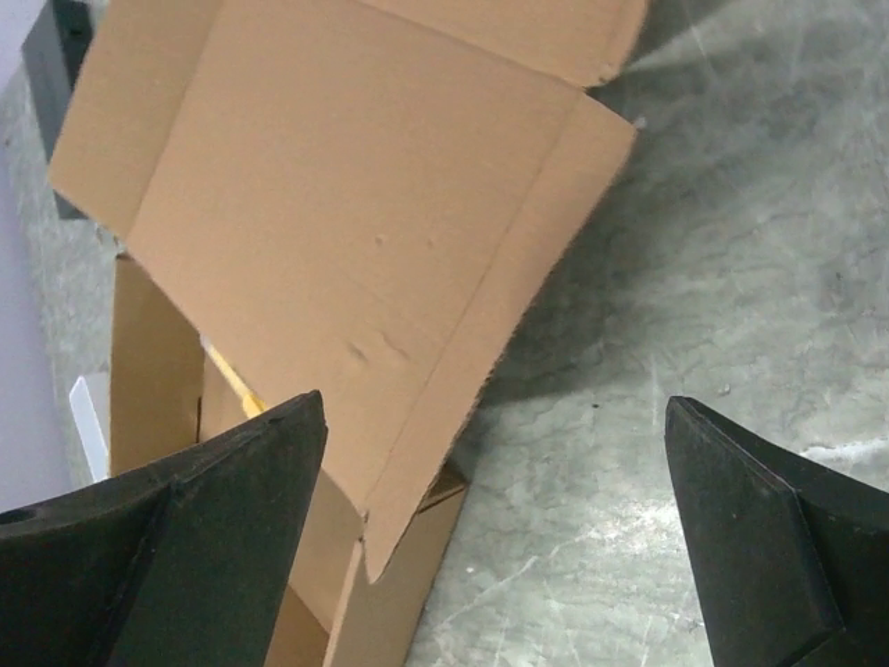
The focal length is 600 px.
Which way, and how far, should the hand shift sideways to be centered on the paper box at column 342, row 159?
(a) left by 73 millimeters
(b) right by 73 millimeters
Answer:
a
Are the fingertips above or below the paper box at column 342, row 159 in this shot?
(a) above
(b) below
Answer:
b
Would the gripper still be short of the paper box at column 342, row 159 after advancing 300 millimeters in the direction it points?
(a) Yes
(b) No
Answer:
b
